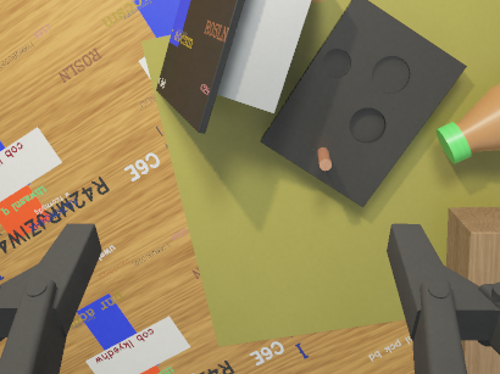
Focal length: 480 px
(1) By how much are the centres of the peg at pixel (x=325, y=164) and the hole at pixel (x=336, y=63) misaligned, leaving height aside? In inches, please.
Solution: 2.8
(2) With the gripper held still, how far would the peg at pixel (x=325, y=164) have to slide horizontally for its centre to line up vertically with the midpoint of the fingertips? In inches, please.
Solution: 1.9
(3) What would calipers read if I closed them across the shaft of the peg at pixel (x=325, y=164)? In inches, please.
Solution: 0.4
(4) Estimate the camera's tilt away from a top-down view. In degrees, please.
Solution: 18
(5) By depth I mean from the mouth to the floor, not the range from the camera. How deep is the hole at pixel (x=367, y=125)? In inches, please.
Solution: 0.3
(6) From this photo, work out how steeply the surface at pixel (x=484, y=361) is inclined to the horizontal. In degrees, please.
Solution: 0
